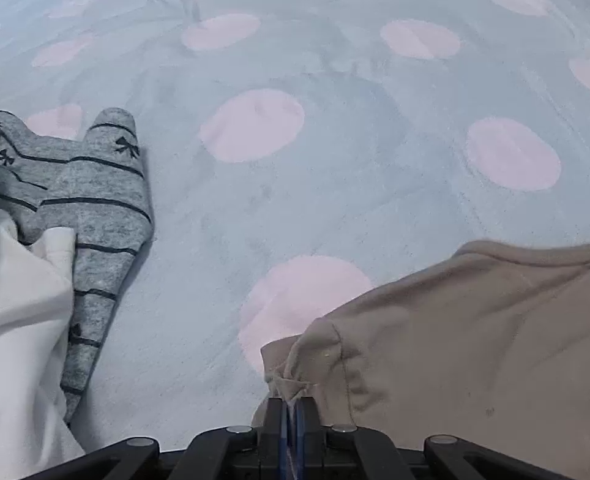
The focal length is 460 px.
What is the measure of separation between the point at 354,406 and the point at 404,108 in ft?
0.721

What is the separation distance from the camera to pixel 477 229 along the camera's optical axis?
0.250m

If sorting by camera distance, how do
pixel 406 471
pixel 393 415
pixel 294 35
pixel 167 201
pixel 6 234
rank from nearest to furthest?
pixel 406 471
pixel 393 415
pixel 6 234
pixel 167 201
pixel 294 35

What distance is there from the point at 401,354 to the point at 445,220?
103mm

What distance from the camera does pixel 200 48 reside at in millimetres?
375

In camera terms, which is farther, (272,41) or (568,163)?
(272,41)

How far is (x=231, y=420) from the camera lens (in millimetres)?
198

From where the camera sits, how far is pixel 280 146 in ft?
0.963

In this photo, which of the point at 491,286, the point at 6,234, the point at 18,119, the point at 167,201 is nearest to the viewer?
the point at 491,286

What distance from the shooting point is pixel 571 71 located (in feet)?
1.129

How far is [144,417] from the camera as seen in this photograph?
20.0cm

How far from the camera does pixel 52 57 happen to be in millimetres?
410

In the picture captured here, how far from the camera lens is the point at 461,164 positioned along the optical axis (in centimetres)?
27.8

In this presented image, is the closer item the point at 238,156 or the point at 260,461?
the point at 260,461

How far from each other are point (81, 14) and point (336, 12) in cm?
31.0

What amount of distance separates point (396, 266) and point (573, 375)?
10.7cm

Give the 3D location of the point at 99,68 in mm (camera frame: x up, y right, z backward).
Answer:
(165, -180, -378)

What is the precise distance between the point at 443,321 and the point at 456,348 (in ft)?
0.044

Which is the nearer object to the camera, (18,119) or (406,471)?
(406,471)

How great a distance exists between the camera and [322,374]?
17.8cm

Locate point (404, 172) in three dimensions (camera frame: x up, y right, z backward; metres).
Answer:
(0.042, 0.067, -0.275)

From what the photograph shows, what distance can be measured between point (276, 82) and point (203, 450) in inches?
11.72

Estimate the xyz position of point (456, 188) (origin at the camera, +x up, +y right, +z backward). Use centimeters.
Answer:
(3.3, 9.8, -26.7)
